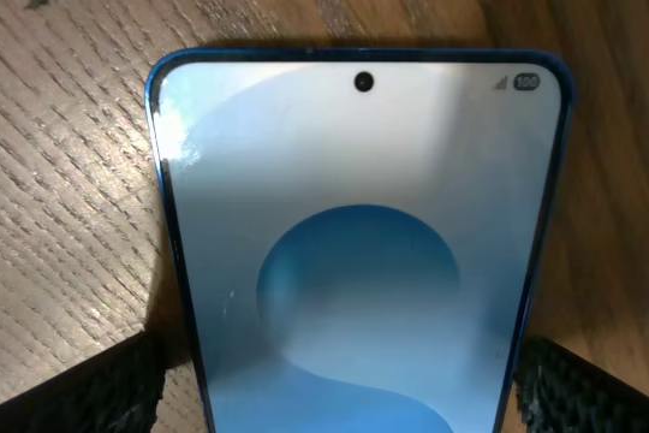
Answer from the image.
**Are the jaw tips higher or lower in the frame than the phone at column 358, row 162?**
lower

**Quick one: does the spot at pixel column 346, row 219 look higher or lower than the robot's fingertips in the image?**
higher

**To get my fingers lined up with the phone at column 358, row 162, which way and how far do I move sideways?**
0.4cm to the right

